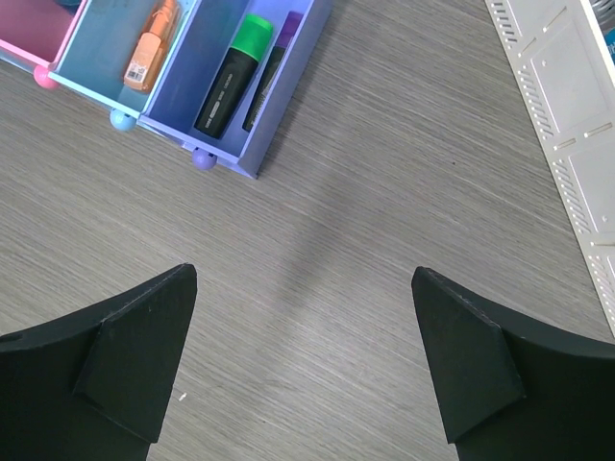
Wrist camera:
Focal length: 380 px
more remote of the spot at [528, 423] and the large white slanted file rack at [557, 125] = the large white slanted file rack at [557, 125]
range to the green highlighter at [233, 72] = 30.7 cm
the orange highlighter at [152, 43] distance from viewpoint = 31.1 cm
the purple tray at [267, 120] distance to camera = 27.4 cm
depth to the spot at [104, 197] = 33.3 cm
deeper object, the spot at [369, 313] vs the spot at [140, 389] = the spot at [369, 313]
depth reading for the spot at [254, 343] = 32.0 cm
